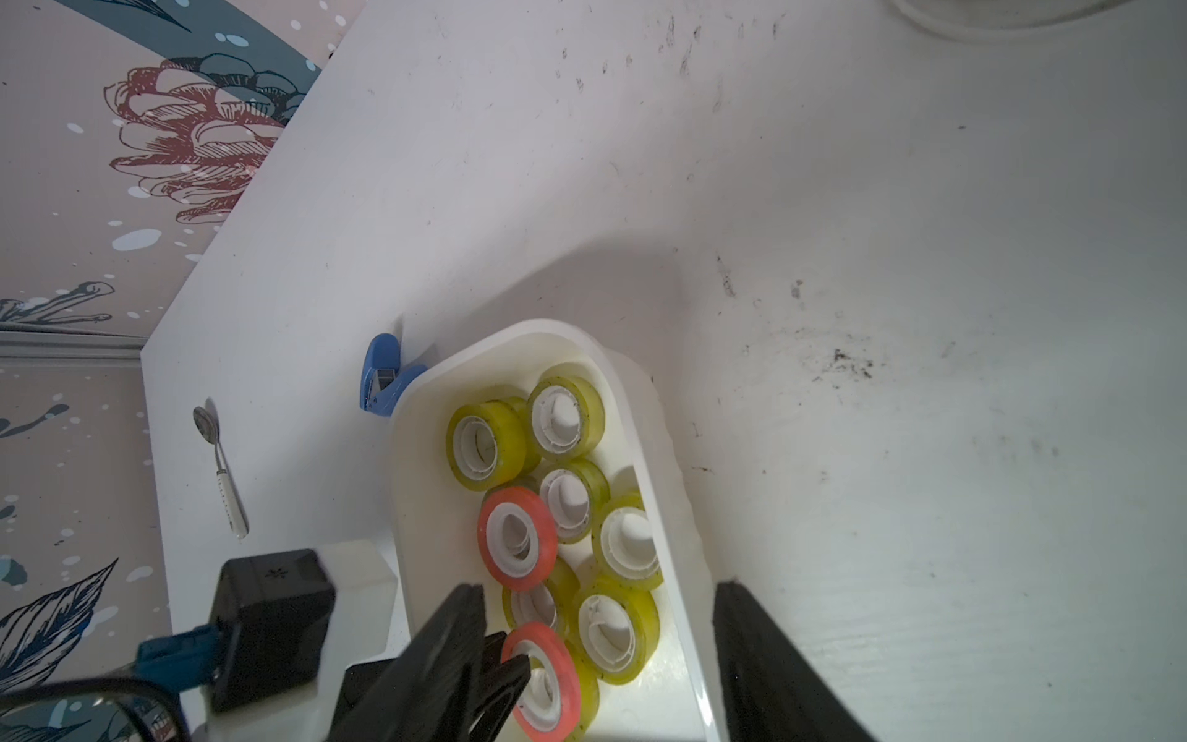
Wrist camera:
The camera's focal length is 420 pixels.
Horizontal move in the image needed to bring the blue clip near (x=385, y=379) to the yellow roll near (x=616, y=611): right.
Horizontal move in the image needed to bring the white storage box near (x=665, y=707) to the blue clip: left.
the blue clip is the destination; in depth from the camera, the white storage box near (x=665, y=707) goes farther
